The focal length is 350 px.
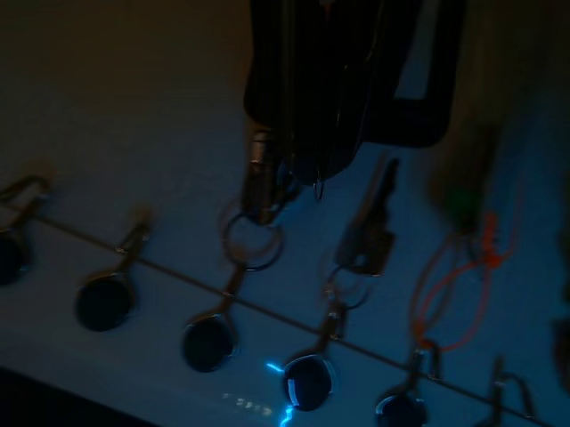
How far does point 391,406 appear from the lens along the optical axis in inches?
5.85

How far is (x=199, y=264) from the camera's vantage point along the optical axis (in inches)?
5.74

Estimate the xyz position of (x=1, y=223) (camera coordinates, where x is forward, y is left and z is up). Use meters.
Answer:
(0.141, 0.115, -0.001)

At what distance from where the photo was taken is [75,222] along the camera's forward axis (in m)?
0.143

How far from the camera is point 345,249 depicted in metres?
0.147

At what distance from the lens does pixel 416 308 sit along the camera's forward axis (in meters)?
0.149

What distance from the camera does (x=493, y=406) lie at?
0.497 ft

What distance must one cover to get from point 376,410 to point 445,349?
0.040 meters

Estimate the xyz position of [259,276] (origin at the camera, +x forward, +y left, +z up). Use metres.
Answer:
(0.147, 0.011, -0.023)

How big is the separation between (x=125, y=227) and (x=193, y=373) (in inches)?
2.64

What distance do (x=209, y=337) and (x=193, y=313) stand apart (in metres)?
0.012

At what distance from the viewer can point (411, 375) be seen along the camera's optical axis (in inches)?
5.93

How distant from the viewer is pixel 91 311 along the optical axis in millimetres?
141

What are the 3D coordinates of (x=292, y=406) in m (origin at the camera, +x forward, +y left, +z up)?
(0.148, -0.003, -0.078)

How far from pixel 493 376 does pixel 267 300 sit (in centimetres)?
10.3

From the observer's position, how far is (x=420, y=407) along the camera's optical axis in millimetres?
149

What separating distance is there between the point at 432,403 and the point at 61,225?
174 mm

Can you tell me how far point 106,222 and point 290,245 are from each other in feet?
0.251
